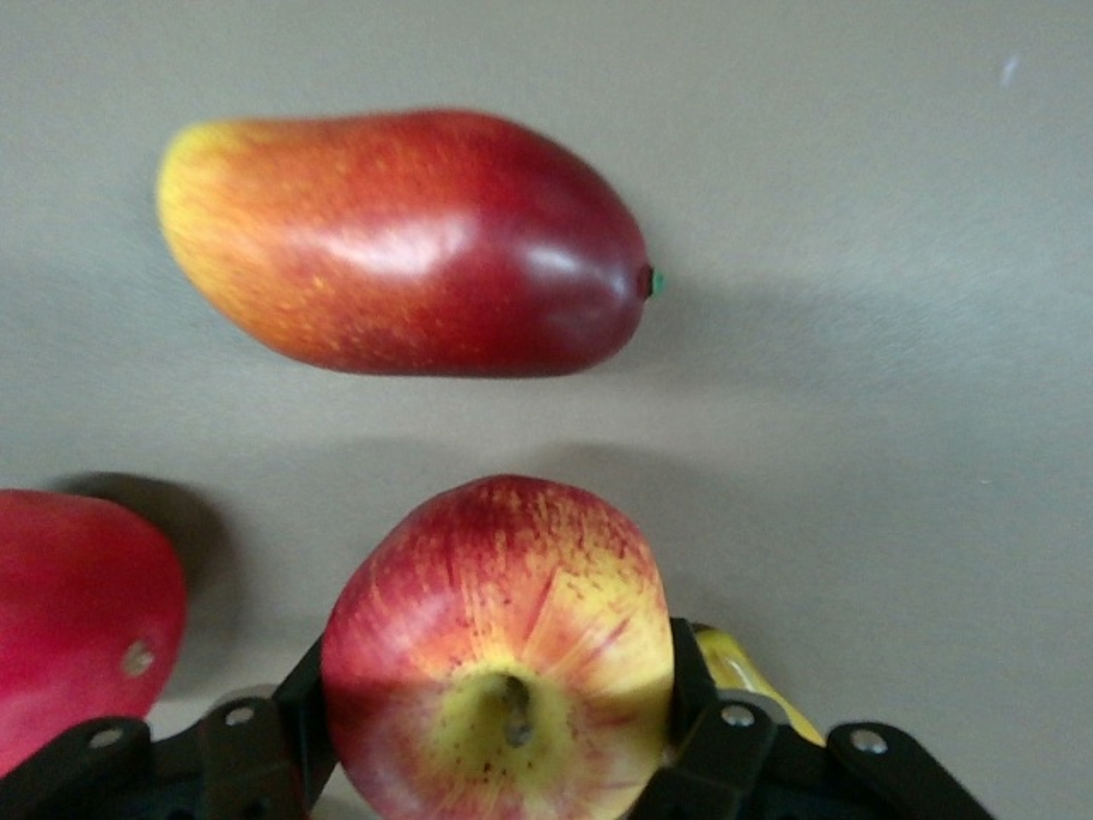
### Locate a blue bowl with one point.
I can't tell, because I don't see any blue bowl.

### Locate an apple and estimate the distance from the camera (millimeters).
(499, 641), 113mm

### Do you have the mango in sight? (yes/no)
Yes.

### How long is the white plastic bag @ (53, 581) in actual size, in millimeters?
I don't see any white plastic bag in this image.

